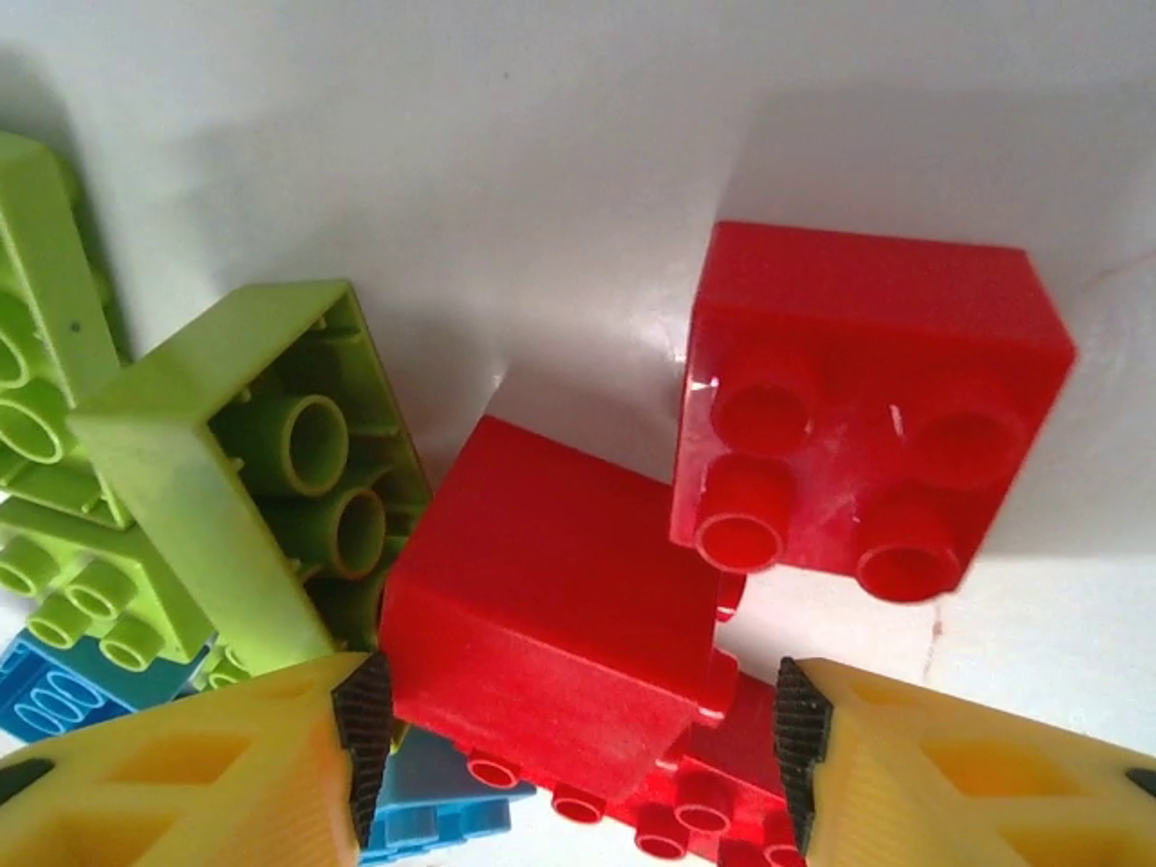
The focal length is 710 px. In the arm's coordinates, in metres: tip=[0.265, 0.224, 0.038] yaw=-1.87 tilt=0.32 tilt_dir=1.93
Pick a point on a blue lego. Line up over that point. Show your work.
Blue lego: at (55, 690)
Going straight down, the gripper lands at: (584, 687)
Gap right in the picture ≈ -0.121 m
Gap up in the picture ≈ -0.057 m
Picture right, in the arm's axes = (cos(yaw), sin(yaw)) = (cos(-1.87), sin(-1.87)) = (-0.295, -0.956)
Picture up, in the arm's axes = (-sin(yaw), cos(yaw)) = (0.956, -0.295)
Move = gap right * picture right + gap up * picture up = -0.121 * (-0.295, -0.956) + (-0.057) * (0.956, -0.295) = (-0.019, 0.132) m
New position = tip + move = (0.265, 0.224) + (-0.019, 0.132) = (0.246, 0.356) m
Distance to move = sqrt((-0.019)^2 + 0.132^2) = 0.133 m
Lined up before moving (within 0.02 m)? 0.133 >= 0.02, so no
